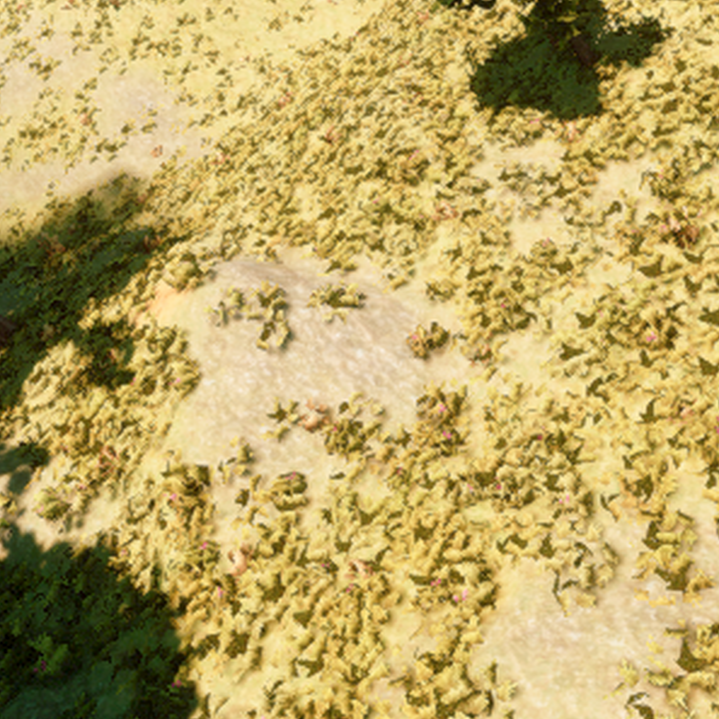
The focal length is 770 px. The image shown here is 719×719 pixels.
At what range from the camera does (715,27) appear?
13.3 m

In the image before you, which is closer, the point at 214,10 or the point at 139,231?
the point at 139,231

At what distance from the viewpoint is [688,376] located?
10.2 m

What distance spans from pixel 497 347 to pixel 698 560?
442 centimetres

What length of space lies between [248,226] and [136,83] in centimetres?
997

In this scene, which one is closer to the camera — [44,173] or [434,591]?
[434,591]

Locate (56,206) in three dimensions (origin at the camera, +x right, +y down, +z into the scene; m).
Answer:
(-8.23, -4.30, 22.48)

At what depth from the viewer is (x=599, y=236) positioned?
40.0 feet

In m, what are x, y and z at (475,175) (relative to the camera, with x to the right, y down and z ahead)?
(2.12, -3.29, 13.48)

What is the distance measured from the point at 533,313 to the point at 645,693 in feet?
19.5

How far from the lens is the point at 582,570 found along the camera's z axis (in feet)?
28.8

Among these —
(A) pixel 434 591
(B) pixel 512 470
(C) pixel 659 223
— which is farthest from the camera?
(C) pixel 659 223

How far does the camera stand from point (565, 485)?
950 cm

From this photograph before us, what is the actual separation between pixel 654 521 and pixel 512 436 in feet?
8.13

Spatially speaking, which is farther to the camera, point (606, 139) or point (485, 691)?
point (606, 139)

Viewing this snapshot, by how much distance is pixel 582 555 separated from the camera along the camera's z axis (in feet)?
29.6

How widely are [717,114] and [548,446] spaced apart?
20.3 feet

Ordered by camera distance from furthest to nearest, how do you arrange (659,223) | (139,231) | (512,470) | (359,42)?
(359,42) > (139,231) > (659,223) > (512,470)

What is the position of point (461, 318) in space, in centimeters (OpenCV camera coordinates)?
(171, -69, 1243)

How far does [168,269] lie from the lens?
14.1 m

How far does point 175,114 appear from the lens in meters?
22.7

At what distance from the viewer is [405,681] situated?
875 cm

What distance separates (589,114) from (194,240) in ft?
27.0
